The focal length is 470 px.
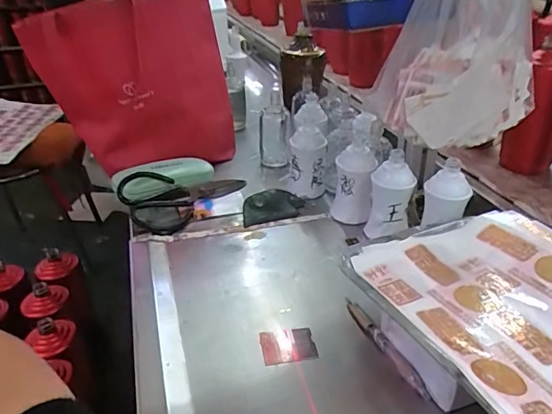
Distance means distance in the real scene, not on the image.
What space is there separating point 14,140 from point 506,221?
1391 mm

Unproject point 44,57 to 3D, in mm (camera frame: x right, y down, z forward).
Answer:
(-335, -217, 700)

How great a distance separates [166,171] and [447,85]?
1.363 feet

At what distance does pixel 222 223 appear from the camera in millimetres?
658

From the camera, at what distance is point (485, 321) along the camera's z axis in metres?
0.409

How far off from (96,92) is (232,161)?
24.3cm

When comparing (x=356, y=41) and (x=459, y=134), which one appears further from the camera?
(x=356, y=41)

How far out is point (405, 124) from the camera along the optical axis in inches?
21.18

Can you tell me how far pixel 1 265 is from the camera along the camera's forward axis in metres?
0.903

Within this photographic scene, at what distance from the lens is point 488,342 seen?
1.269 ft

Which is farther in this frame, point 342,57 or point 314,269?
point 342,57

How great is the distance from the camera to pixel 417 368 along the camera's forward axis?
1.360ft

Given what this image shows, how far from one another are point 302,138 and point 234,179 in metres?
0.133

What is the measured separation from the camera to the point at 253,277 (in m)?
0.548

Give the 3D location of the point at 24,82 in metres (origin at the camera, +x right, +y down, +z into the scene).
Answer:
(-1.182, -0.584, 2.268)

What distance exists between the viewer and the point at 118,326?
1.483 meters

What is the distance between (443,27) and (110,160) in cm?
55.5

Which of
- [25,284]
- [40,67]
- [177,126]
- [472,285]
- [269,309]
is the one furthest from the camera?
[25,284]

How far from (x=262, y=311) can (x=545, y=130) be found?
50.4 centimetres

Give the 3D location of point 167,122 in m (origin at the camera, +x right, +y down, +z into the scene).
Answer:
(-0.179, -0.140, 0.787)

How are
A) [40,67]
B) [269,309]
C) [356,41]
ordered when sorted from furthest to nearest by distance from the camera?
[356,41] > [40,67] > [269,309]

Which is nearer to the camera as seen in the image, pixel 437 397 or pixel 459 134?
pixel 437 397

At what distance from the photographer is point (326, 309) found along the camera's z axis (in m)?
0.504
